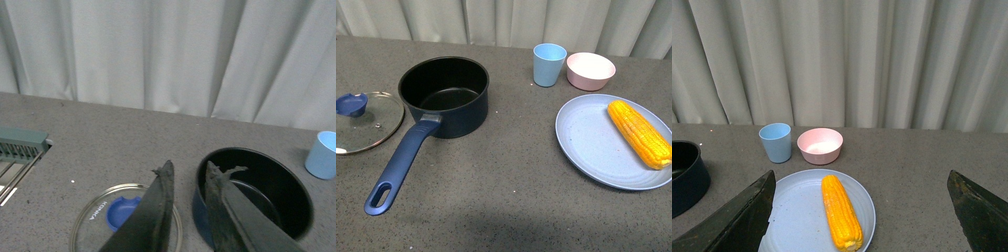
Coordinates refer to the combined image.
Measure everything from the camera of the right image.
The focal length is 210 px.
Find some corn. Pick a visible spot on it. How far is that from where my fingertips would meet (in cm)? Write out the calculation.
Where the fingertips would meet: pixel (856, 175), depth ≈ 10.0 cm
Corn: pixel (841, 212), depth ≈ 35.3 cm
Forward = object depth − fingertip depth = 35.3 − 10.0 = 25.3 cm
Right of the fingertips ≈ -0.6 cm
Down from the fingertips ≈ 12.0 cm
Straight-line distance = √(forward² + right² + down²) = √(25.3² + (-0.6)² + 12.0²) = 28.0 cm
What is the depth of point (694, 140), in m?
0.638
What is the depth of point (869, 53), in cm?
58.1
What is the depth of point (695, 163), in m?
0.417
